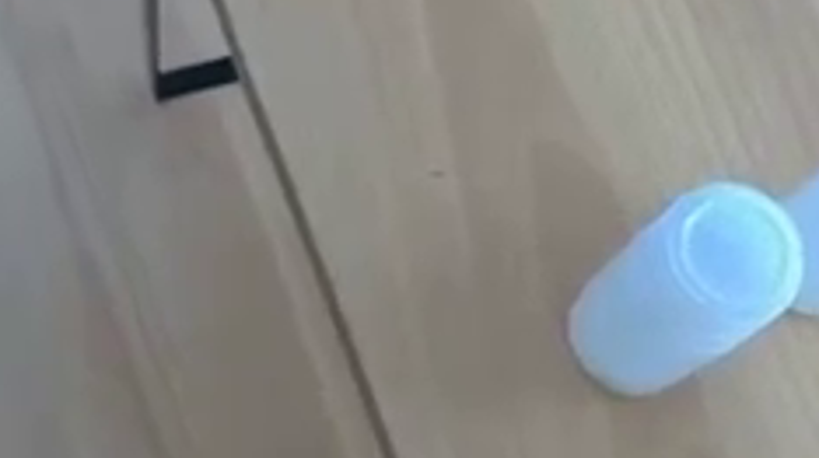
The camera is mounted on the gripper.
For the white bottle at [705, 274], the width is 3.1 centimetres.
